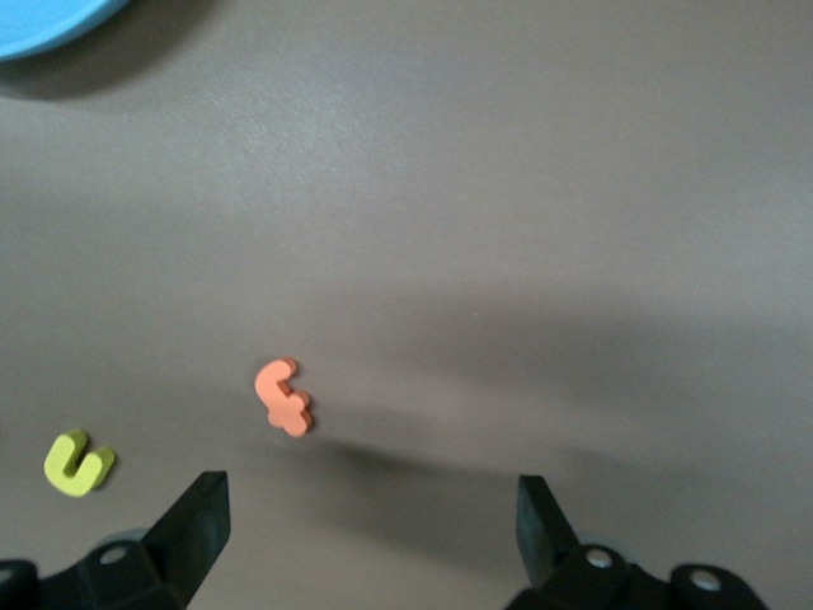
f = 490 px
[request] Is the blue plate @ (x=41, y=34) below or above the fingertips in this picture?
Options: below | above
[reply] above
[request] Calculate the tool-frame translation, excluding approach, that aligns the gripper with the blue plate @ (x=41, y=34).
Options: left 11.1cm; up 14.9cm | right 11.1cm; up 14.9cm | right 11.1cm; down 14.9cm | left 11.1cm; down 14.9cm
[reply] left 11.1cm; up 14.9cm
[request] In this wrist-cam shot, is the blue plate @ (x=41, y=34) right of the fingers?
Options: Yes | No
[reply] No
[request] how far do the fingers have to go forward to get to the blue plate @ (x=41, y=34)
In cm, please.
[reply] 1.6cm
